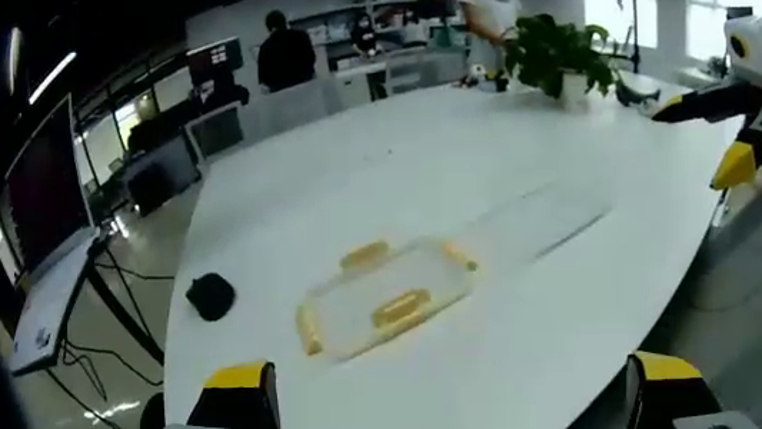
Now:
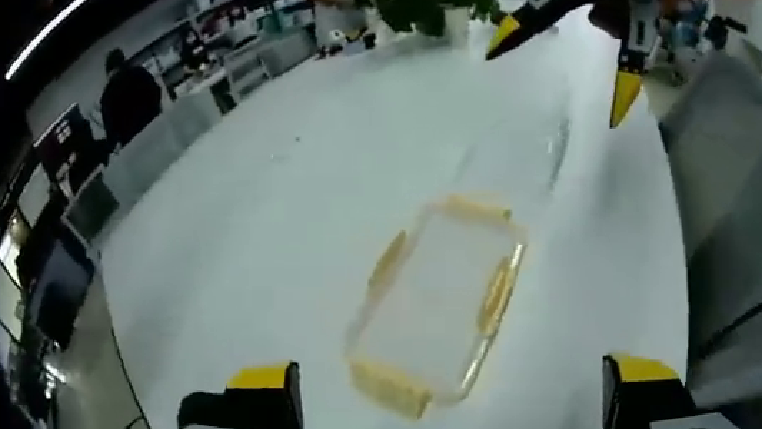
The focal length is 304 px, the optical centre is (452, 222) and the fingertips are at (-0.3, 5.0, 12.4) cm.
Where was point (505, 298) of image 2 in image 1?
[413, 319]
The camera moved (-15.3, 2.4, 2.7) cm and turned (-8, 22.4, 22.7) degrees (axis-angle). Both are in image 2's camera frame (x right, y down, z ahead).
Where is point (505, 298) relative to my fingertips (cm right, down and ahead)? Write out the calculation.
Match in image 1: (413, 319)
Lens distortion: small
With the camera's turn undone = (413, 319) rotated by (8, -22.4, -22.7) degrees = (324, 315)
Disparity in x = 324 - 505 = -181 px
Pixels from centre = 324 - 452 = -128 px
Depth = (focal length * move right - pixels from centre * move ahead) / disparity = (304 * (-15.3) - (-128) * 2.7) / (-181) = (-4651.2 - (-345.6)) / (-181) = -4305.6 / (-181) = 23.8 cm
Right of the camera ~ 4.3 cm
Down from the camera ~ 6.1 cm
From the fingertips = (right, down, depth) - fingertips = (4.3, 6.1, 23.8) - (-0.3, 5.0, 12.4) = (4.6, 1.1, 11.4) cm
Is that point where the fingertips would close? no
